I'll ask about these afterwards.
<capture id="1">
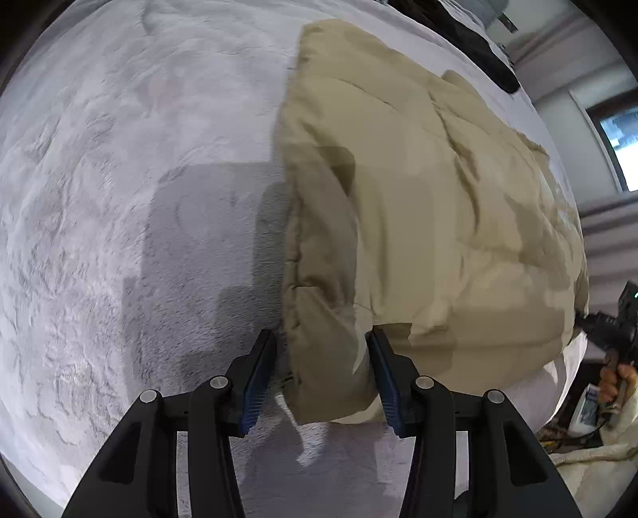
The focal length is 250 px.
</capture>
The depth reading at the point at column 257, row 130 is 14.5 cm.
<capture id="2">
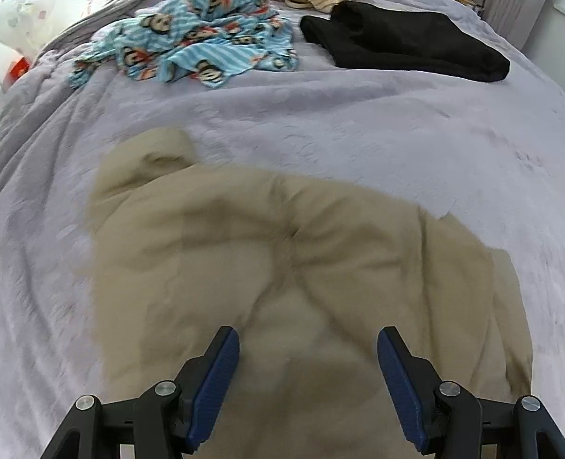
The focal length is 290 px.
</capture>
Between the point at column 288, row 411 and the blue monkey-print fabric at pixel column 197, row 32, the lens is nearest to the point at column 288, row 411.
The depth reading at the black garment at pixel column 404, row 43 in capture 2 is 45.0 cm.
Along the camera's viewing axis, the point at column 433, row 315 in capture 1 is 15.0 cm out.
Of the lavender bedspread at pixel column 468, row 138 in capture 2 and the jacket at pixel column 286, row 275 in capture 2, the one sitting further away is the lavender bedspread.
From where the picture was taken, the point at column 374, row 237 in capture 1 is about 13.1 cm away.
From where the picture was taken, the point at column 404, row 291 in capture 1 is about 13.9 cm away.
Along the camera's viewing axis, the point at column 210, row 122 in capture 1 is 13.4 cm out.
